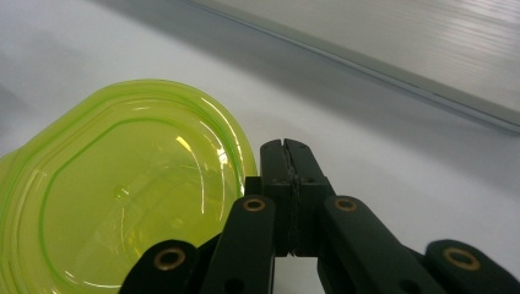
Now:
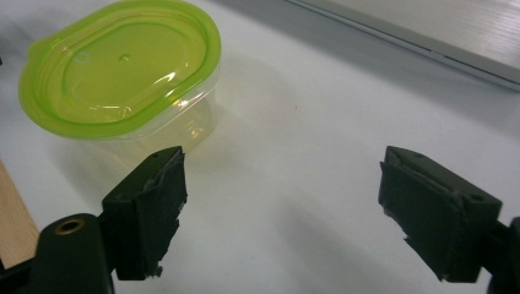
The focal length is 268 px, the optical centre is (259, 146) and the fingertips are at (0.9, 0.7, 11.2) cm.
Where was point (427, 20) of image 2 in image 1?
[411, 49]
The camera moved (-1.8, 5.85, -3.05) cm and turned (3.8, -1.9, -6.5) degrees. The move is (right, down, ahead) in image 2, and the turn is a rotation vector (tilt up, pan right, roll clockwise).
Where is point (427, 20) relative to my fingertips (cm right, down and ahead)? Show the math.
Same point in image 1: (411, 49)
Lens distortion: small
Without the rotation = (411, 49) rotated by (-3.8, 1.9, 6.5) degrees = (429, 85)
Disparity in y = 85 - 20 = 65 px
Pixels from centre = 85 - 146 = -61 px
Depth = (focal length * move down - pixels from centre * move ahead) / disparity = (268 * 5.85 - (-61) * (-3.05)) / 65 = (1567.8 - 186.05) / 65 = 1381.75 / 65 = 21.3 cm
Right of the camera ≈ 13.6 cm
Down from the camera ≈ -10.2 cm
Offset = (right, down, depth) - fingertips = (13.6, -10.2, 21.3) - (0.9, 0.7, 11.2) = (12.7, -10.9, 10.1) cm
Would closing now pinch that exact spot? no
